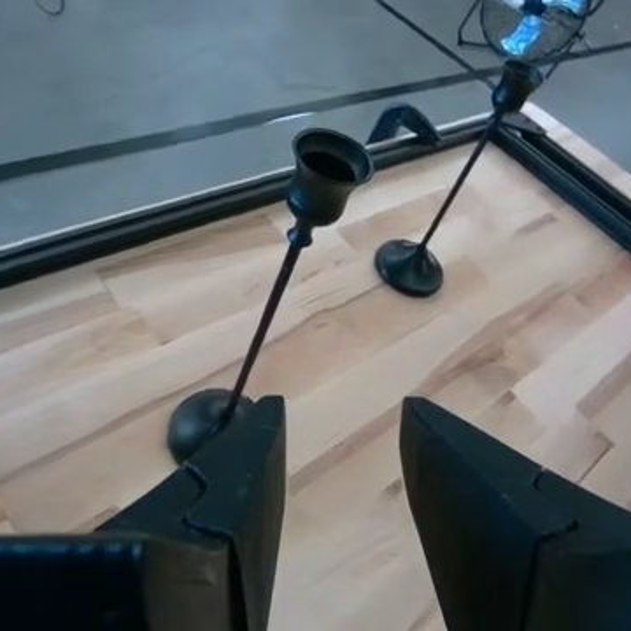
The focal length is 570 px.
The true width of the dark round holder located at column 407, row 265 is 66 mm.
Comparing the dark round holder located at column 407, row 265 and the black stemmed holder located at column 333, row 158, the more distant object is the dark round holder.
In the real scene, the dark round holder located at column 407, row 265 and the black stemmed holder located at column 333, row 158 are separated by 322 mm, point to point.
